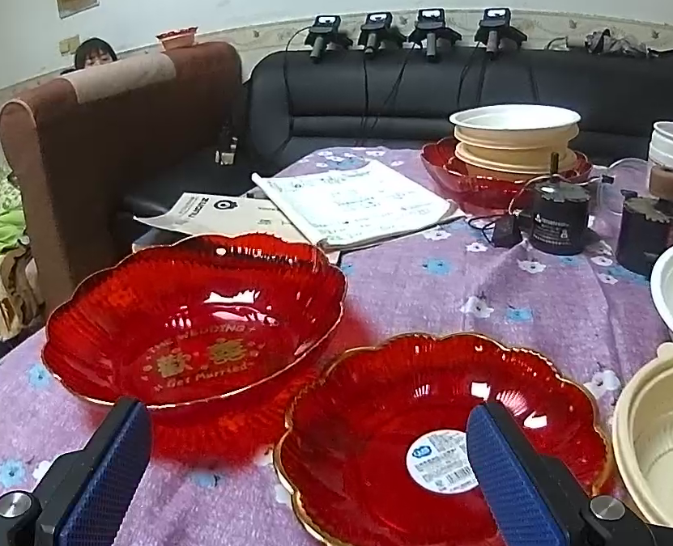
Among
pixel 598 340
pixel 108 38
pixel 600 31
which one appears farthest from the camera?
pixel 108 38

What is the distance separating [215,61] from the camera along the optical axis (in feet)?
5.34

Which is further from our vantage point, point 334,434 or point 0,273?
point 0,273

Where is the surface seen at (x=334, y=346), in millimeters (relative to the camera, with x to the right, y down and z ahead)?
(-1, 47, 321)

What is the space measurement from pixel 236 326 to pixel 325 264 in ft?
0.26

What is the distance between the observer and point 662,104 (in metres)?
1.14

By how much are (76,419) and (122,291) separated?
120mm

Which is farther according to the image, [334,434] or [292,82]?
[292,82]

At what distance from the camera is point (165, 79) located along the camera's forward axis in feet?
4.60

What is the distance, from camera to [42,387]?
11.34 inches

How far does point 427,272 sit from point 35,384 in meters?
0.31

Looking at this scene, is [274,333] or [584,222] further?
[584,222]

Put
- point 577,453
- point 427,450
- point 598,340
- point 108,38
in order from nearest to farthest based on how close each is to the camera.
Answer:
1. point 577,453
2. point 427,450
3. point 598,340
4. point 108,38

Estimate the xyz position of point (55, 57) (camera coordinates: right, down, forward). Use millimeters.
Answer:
(-1411, -1112, 2086)

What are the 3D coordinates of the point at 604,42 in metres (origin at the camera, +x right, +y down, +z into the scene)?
(0.829, -0.706, 1.258)

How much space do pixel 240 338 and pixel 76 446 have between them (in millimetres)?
134

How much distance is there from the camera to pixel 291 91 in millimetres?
1519

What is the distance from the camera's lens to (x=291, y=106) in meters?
1.53

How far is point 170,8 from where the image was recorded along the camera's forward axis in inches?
69.58

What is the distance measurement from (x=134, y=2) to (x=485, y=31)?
1461 mm

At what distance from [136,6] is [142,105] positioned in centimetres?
85.8

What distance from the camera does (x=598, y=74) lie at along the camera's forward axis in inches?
47.86

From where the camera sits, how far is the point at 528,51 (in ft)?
4.38
